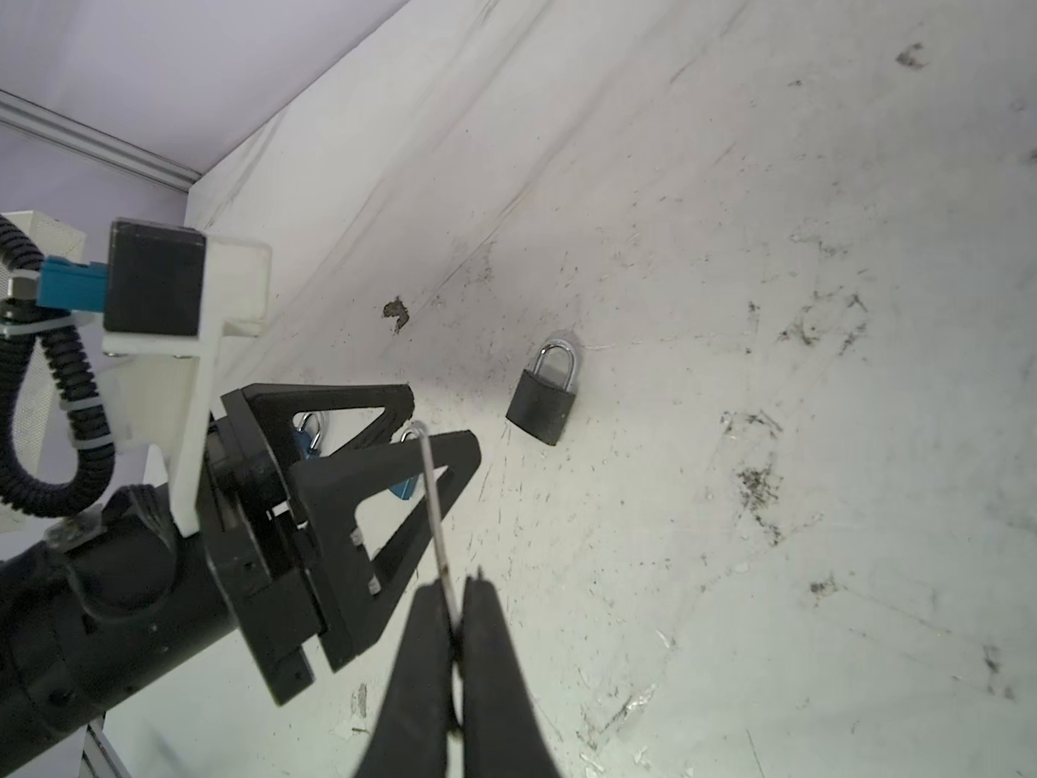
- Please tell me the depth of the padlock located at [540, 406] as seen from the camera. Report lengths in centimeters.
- 26.5 cm
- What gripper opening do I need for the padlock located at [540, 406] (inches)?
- 1.2 in
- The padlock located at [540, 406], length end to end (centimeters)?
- 5.2 cm
